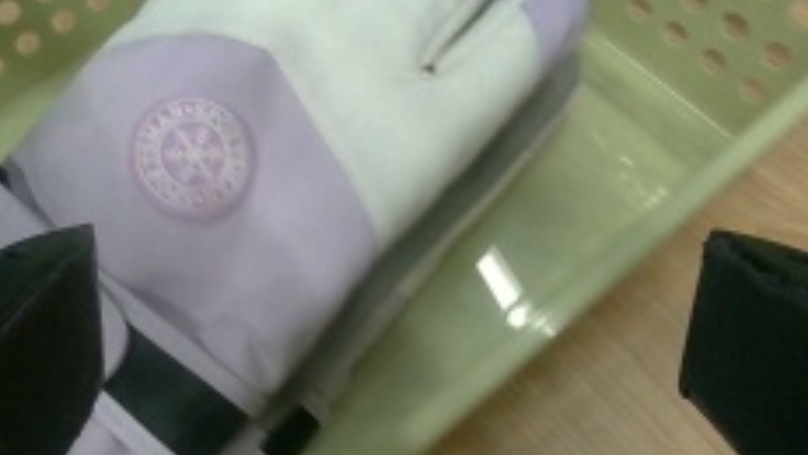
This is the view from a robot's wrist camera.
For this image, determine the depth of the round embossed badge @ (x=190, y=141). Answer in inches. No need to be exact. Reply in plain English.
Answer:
That's 7 in.
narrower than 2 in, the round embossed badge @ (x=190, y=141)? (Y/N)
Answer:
Y.
